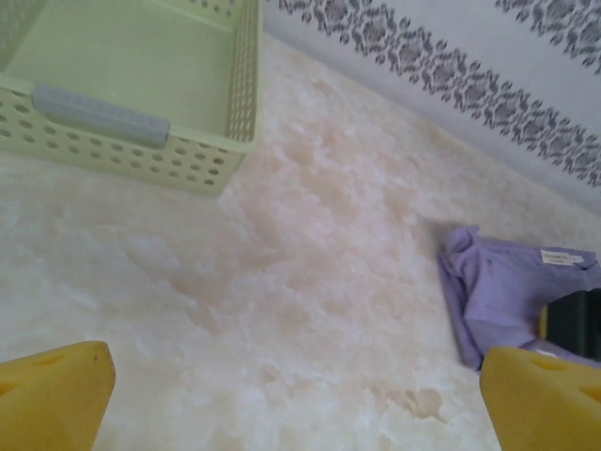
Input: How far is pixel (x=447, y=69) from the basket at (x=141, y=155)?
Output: 17.6 inches
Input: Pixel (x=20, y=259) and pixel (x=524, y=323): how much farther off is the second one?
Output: 5.1 inches
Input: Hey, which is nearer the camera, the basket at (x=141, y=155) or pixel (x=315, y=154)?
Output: the basket at (x=141, y=155)
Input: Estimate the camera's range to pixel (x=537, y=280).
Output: 16.2 inches
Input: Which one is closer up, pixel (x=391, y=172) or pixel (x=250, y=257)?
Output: pixel (x=250, y=257)
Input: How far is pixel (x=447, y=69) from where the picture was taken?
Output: 20.6 inches
